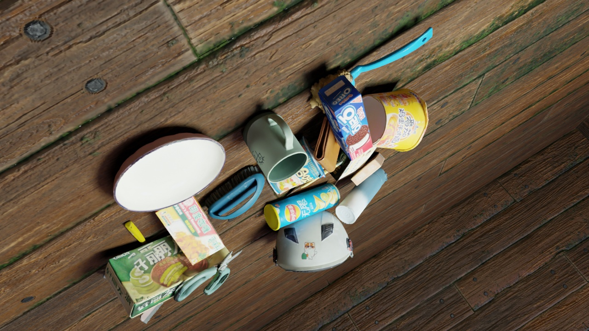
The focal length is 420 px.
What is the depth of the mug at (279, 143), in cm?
74.2
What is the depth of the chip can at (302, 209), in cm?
114.8
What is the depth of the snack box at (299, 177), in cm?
100.6
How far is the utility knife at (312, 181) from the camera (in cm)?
106.3
